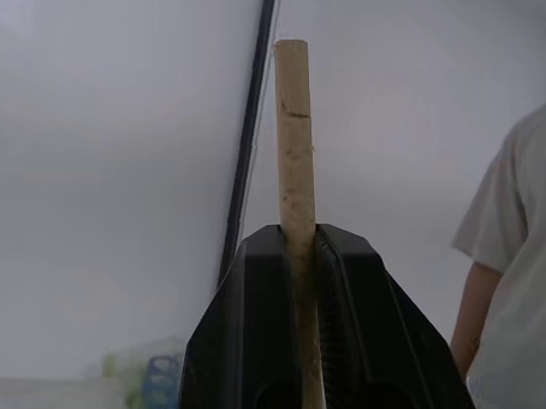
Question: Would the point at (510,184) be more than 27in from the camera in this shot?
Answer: yes

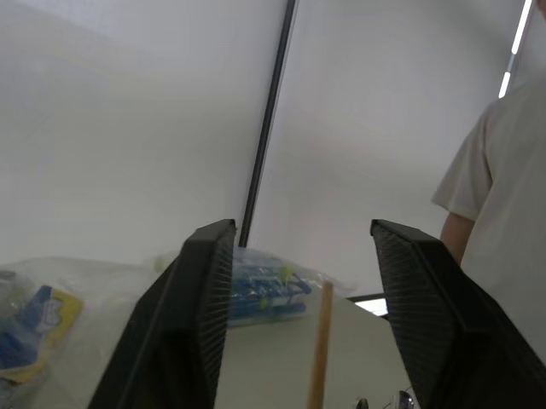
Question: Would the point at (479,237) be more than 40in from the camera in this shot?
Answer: no

